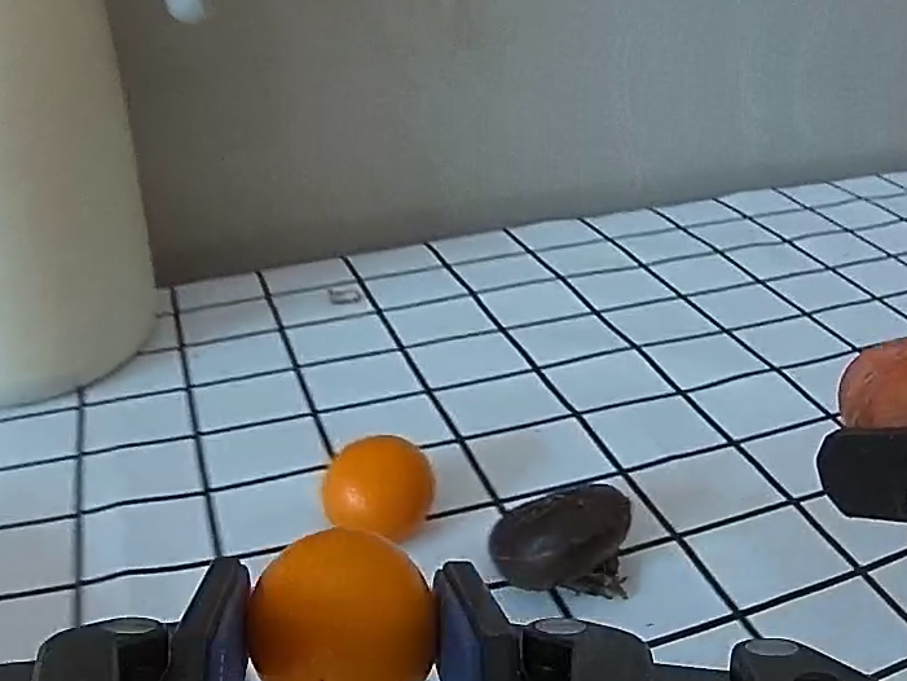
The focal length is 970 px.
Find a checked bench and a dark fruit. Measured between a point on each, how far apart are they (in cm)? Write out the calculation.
Checked bench: pixel (666, 288), depth: about 46.7 cm
Dark fruit: pixel (560, 532), depth: about 26.9 cm
Gap across the image: about 13.1 cm
Depth gap = 46.7 - 26.9 = 19.8 cm
Straight-line distance = sqrt(gap across the image^2 + depth gap^2) = sqrt(13.1^2 + 19.8^2) = 23.7 cm
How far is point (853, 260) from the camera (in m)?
0.48
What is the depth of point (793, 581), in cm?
27.1
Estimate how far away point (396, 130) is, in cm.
53.6
